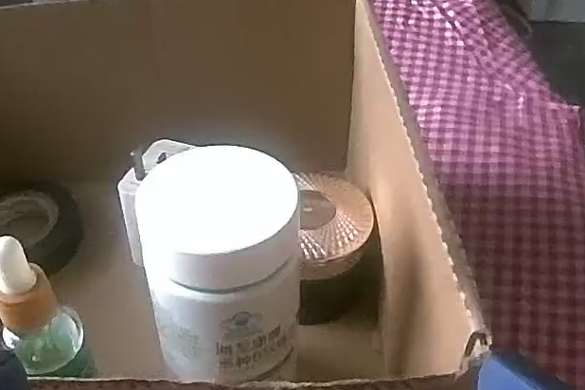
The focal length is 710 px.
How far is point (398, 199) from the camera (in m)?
0.25
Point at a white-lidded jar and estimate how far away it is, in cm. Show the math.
Location: (215, 215)
Endpoints: (144, 264), (299, 264)
Size in pixels = 299 - 144 = 155 px
Real size ~ 4.5 cm
Depth = focal length * real size / size in pixels = 710 * 4.5 / 155 = 20.6 cm
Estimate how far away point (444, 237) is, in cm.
18.6
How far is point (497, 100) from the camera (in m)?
0.42
